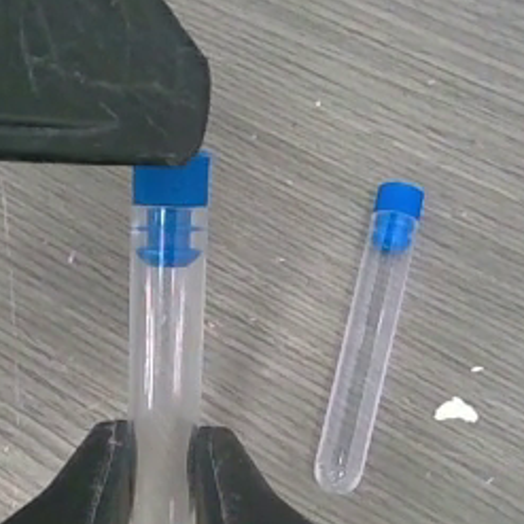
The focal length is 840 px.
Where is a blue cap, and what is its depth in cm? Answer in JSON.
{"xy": [160, 185], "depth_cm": 13.3}
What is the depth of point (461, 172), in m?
0.233
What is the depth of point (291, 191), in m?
0.239
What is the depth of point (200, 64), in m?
0.097
